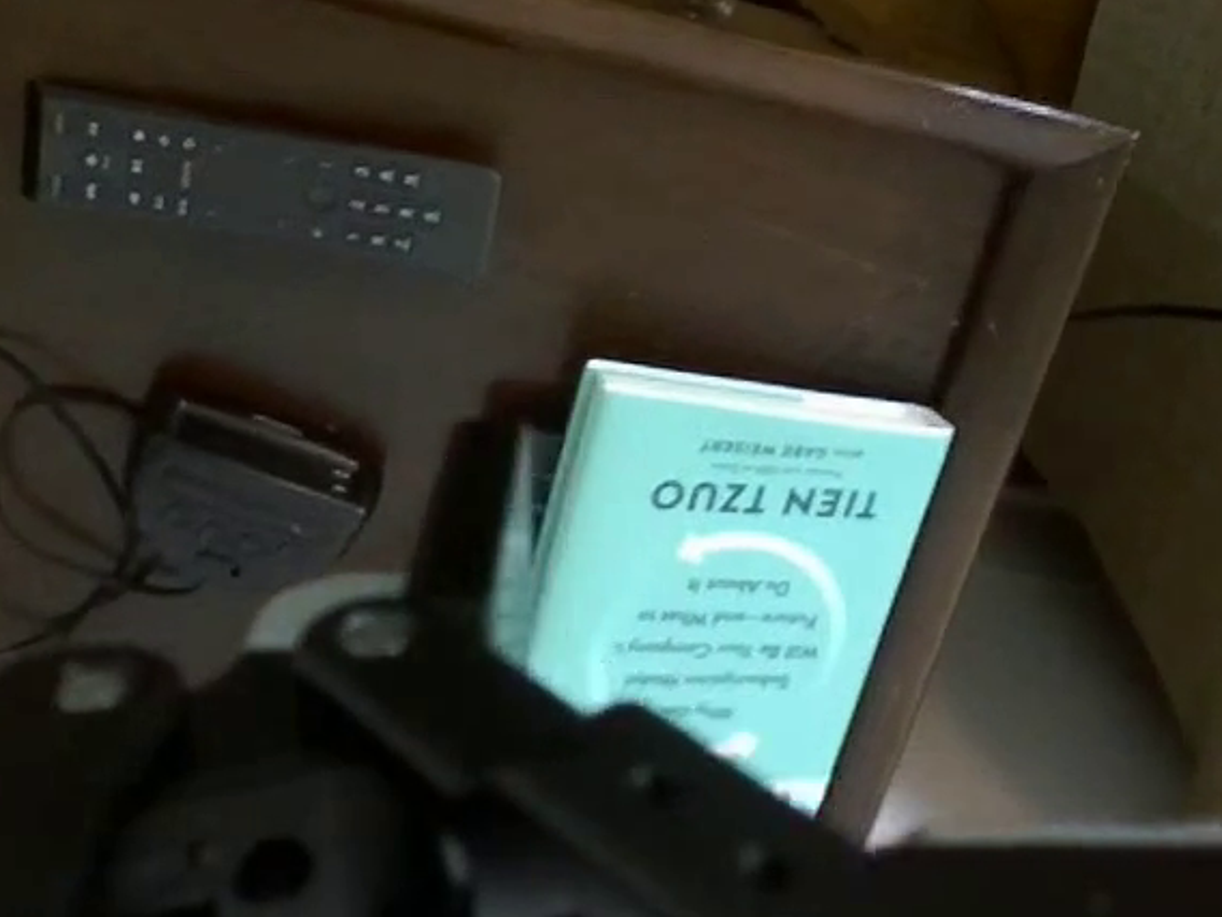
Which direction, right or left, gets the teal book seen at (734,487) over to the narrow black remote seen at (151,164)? left
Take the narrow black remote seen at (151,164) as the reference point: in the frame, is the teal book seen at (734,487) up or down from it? down
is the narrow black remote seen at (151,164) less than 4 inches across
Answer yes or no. Yes
